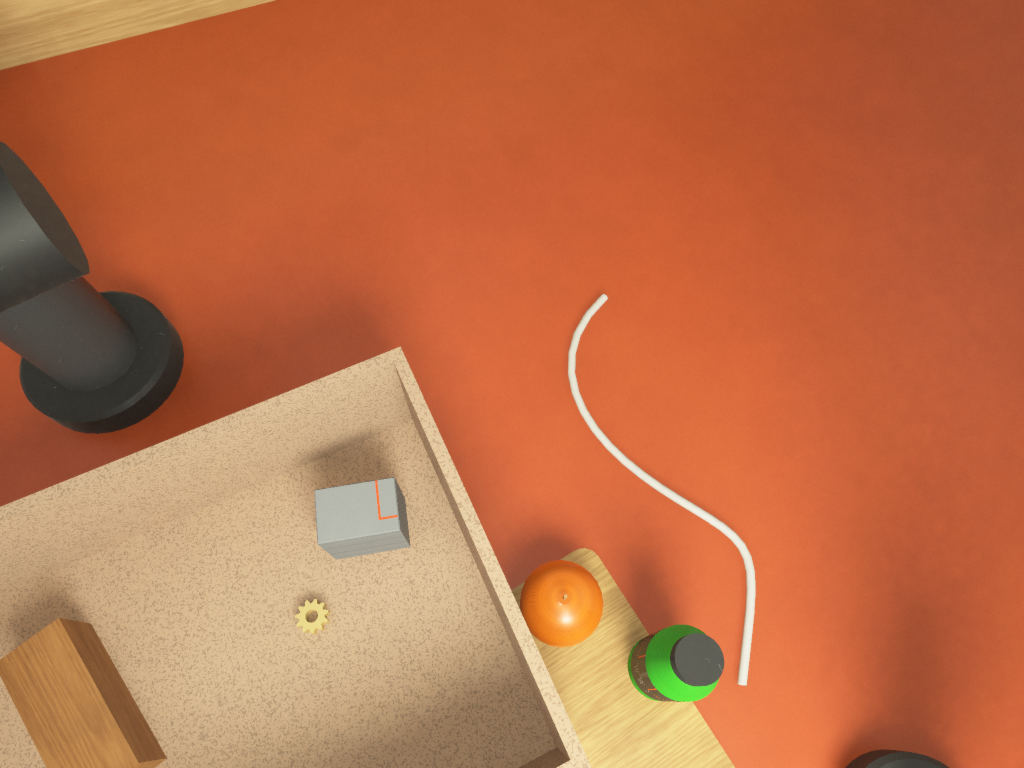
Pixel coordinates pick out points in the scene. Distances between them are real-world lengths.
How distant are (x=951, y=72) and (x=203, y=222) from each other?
0.836 metres

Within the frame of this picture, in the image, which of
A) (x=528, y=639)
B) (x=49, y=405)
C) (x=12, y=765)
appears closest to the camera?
(x=528, y=639)

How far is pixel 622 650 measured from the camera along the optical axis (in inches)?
21.43

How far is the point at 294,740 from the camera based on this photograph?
1.686 ft

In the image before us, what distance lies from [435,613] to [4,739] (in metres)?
0.321

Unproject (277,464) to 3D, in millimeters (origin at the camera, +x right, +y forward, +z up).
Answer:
(-191, 574, -65)

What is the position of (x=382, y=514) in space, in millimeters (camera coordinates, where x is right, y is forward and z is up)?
(-95, 518, -96)

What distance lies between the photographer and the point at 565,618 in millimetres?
501

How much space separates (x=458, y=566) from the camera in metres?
0.566

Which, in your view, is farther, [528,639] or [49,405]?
[49,405]

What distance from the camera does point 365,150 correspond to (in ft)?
2.446

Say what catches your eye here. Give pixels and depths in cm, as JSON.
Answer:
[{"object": "bottle", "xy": [676, 664], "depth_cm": 42.5}, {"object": "box", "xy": [361, 518], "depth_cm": 51.7}]

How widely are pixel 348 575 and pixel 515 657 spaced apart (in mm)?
146

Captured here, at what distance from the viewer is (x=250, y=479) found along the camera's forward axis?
1.889ft

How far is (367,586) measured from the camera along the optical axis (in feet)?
1.834

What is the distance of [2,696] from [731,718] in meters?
0.543

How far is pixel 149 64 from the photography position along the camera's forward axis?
2.601 feet

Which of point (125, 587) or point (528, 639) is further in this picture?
point (125, 587)
